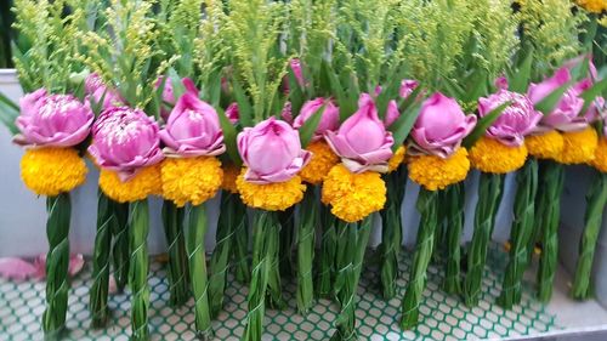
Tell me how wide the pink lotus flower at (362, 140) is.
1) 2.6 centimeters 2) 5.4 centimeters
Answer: 2) 5.4 centimeters
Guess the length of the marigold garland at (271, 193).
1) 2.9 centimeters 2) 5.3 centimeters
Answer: 2) 5.3 centimeters
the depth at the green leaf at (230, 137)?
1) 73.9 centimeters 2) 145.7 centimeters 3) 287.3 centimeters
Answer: 1) 73.9 centimeters
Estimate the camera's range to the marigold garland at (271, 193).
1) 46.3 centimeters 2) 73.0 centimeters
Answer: 2) 73.0 centimeters
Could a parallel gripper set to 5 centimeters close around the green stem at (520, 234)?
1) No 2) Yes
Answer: 2) Yes
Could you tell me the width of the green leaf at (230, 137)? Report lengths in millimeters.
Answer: 12 millimeters
